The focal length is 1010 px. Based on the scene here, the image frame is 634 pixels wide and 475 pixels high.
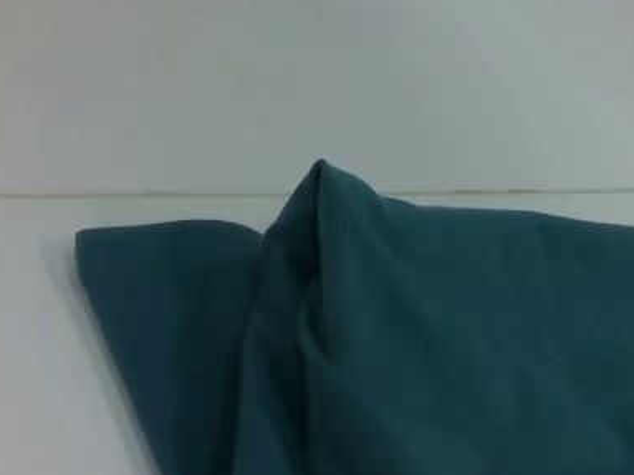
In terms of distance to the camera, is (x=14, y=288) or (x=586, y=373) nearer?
(x=14, y=288)

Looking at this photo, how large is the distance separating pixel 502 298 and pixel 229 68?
0.17 m

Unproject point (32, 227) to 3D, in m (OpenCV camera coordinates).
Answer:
(-0.095, -0.003, 0.336)

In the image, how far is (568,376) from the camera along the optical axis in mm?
352

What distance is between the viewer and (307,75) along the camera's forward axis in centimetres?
48.3

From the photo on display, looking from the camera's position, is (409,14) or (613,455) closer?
(613,455)

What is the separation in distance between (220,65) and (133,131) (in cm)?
8.0

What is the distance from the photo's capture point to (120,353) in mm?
298

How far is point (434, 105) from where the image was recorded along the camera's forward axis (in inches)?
19.70

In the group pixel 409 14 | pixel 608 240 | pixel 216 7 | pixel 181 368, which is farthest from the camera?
pixel 409 14

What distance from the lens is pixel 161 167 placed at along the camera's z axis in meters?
0.39

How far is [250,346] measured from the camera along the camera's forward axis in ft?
1.00

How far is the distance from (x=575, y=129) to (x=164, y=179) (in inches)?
9.59

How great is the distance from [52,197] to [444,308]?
0.470 feet

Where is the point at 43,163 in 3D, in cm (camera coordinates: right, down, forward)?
(-9.9, -2.7, 36.5)

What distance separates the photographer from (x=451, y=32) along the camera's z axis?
1.892 ft

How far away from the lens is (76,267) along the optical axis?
1.073 ft

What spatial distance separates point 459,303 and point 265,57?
17.9 centimetres

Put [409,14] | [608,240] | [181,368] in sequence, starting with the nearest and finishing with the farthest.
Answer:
1. [181,368]
2. [608,240]
3. [409,14]

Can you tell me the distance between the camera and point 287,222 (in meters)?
0.36

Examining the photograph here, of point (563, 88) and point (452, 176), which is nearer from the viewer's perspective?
point (452, 176)

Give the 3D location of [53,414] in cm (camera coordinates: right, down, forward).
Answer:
(-7.3, 4.9, 27.7)

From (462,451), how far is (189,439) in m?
0.08
